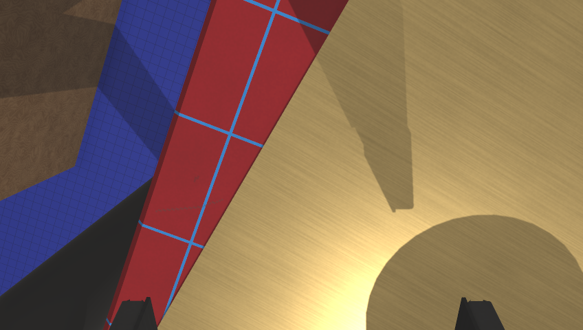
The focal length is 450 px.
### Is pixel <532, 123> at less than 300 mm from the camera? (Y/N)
Y

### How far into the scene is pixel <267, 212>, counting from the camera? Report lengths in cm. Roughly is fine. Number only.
14

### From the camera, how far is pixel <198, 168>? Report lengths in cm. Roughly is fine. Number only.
14

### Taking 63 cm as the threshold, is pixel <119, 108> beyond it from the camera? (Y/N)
Y

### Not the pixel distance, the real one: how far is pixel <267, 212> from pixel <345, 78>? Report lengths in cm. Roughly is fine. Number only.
5

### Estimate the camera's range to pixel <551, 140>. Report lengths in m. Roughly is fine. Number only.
0.14

